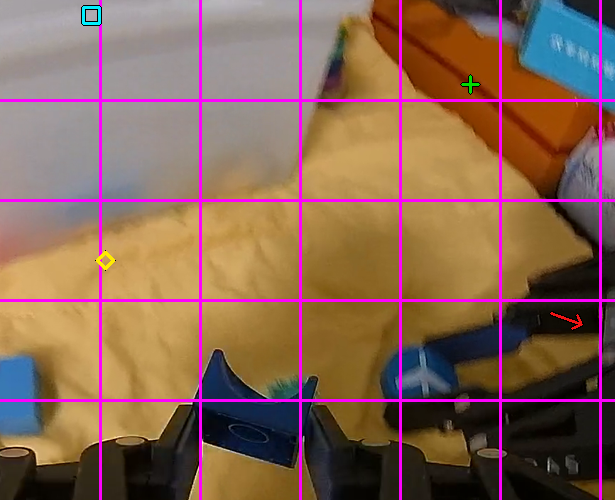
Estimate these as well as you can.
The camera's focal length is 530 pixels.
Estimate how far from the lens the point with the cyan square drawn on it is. ~17.7 cm
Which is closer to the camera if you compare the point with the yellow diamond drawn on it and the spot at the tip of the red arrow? The spot at the tip of the red arrow
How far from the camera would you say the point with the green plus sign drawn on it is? ~45.5 cm
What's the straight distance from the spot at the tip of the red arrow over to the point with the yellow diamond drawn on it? ~22.4 cm
